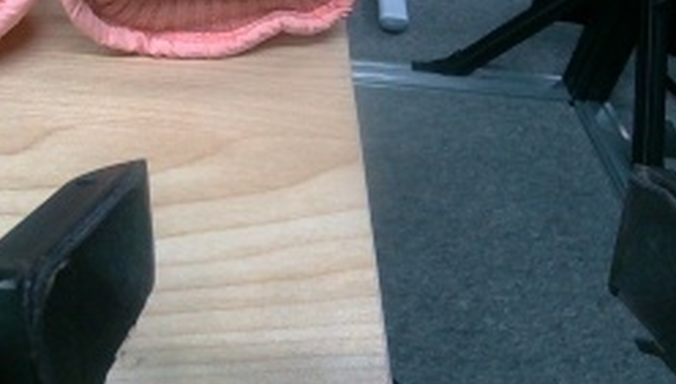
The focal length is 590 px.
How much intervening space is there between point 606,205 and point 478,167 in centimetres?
23.9

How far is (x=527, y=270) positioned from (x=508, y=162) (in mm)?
258

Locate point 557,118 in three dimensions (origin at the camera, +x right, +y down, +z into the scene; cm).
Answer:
(46.7, -15.7, 126.7)

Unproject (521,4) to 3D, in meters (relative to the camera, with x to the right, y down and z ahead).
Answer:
(0.504, -0.516, 1.615)

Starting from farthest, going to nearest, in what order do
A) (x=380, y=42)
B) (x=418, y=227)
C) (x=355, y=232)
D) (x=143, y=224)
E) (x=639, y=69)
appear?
(x=380, y=42) → (x=639, y=69) → (x=418, y=227) → (x=355, y=232) → (x=143, y=224)

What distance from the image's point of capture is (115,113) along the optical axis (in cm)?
18.4

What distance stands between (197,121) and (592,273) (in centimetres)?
92.6

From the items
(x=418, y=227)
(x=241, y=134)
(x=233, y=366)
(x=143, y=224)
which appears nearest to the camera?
(x=143, y=224)

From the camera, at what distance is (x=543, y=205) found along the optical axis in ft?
3.52

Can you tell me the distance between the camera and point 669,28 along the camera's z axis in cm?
109.6

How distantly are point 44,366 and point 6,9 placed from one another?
0.517 feet

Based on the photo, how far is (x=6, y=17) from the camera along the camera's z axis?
182 mm

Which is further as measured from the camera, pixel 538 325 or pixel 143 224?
pixel 538 325

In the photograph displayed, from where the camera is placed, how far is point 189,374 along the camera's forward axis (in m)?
0.13

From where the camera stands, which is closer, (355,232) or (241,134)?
(355,232)

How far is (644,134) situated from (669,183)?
3.771 ft

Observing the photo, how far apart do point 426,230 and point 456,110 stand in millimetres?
349

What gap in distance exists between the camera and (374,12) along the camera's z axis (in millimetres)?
1471

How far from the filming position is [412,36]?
1.41 meters

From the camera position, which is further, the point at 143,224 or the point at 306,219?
the point at 306,219

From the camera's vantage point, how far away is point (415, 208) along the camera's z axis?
102.5cm

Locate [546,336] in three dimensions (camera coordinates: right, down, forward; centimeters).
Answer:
(30.4, 21.1, 88.1)

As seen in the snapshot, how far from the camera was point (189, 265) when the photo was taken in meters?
0.15
